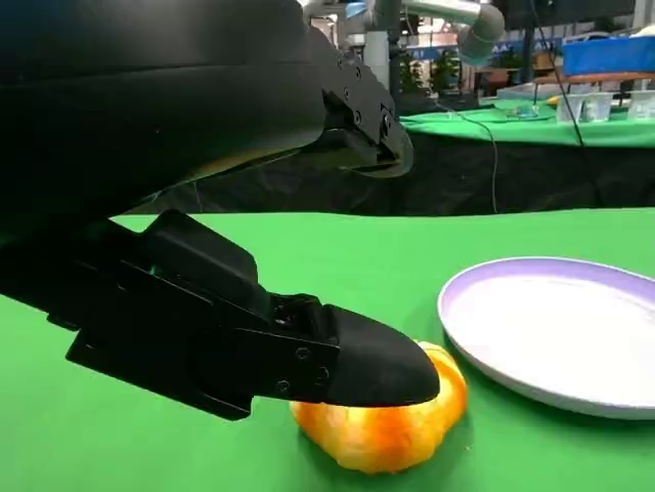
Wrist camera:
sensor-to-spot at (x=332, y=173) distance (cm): 100.2
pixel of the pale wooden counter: pale wooden counter not visible
